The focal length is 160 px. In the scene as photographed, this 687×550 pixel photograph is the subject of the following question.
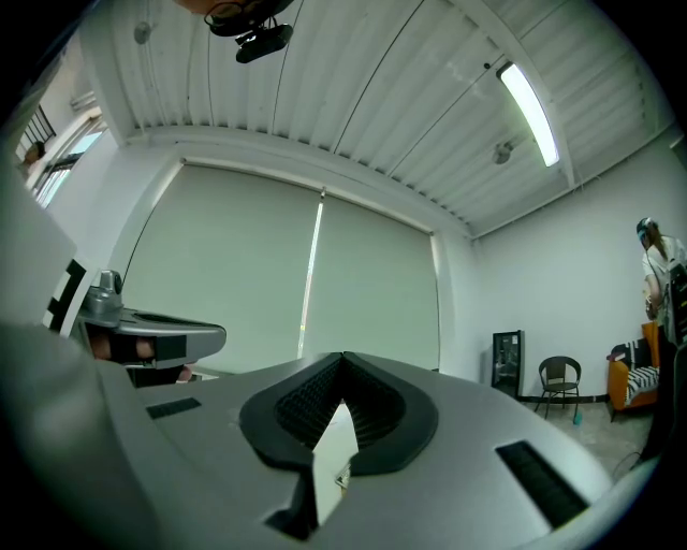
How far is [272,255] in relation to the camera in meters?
1.351

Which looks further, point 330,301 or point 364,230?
point 364,230

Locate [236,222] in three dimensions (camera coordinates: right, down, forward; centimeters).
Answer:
(-97.4, -44.7, 130.0)

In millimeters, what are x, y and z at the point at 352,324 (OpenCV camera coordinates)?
(87, 492, 1456)

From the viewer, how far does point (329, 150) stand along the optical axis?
5.242 ft

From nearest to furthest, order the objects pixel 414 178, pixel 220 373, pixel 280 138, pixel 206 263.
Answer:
pixel 220 373 → pixel 206 263 → pixel 280 138 → pixel 414 178

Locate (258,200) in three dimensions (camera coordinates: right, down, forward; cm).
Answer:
(-85.0, -71.4, 144.1)

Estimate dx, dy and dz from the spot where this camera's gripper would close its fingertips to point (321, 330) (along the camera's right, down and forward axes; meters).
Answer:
(-0.178, 0.446, 1.225)

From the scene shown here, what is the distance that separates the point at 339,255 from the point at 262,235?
755 millimetres

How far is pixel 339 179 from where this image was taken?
171.7 centimetres

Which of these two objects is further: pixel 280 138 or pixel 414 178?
pixel 414 178

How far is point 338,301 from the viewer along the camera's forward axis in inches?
57.83

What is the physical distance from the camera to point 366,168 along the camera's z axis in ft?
5.827

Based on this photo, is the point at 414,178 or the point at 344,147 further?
the point at 414,178

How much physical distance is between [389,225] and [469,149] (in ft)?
4.412

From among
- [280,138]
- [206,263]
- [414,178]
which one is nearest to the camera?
[206,263]

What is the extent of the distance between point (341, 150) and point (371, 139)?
14.30 inches

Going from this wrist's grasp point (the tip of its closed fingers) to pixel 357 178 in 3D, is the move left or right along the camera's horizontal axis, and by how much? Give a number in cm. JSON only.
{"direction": "right", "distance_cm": 17.9}

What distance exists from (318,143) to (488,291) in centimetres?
332.0

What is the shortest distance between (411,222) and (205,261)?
8.128 ft

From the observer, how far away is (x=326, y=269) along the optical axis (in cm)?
151.5

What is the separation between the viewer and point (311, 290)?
1.398 meters

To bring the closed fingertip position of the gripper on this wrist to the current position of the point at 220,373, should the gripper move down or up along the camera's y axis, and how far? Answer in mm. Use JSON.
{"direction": "down", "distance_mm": 704}

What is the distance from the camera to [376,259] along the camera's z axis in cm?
178.4

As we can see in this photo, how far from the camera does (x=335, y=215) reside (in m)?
1.739

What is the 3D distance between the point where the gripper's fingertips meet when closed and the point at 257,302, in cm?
129.7

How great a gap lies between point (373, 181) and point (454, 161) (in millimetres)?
1035
